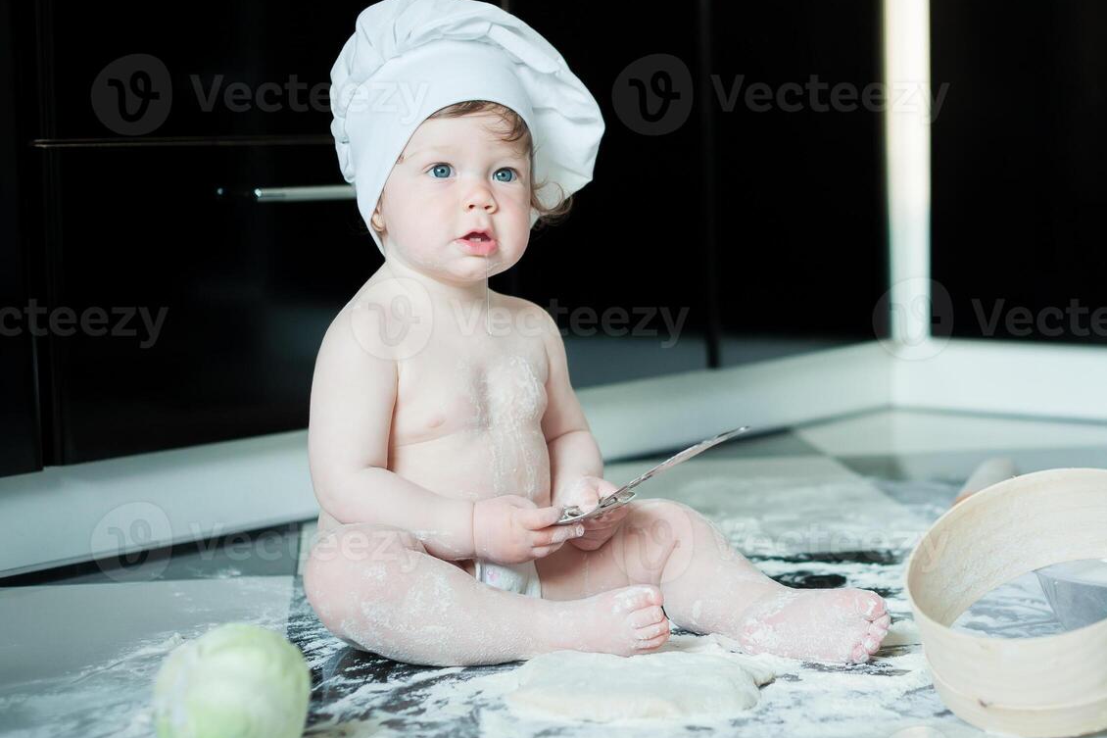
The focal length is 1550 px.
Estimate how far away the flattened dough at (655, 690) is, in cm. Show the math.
Edges: (512, 683), (770, 682)
Actual size ≈ 16.6 cm
Apparent size = √((770 - 512)² + (683 - 682)²) = 258 px
Depth = focal length · actual size / apparent size = 1550 · 16.6 / 258 = 99.7 cm
